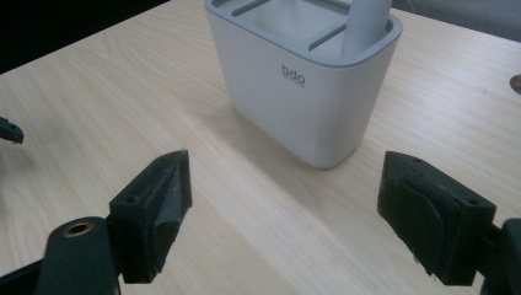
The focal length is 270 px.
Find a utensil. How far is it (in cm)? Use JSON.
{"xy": [368, 25], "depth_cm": 16.1}
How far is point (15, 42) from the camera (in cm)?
50.2
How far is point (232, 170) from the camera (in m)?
0.247
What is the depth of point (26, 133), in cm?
30.1
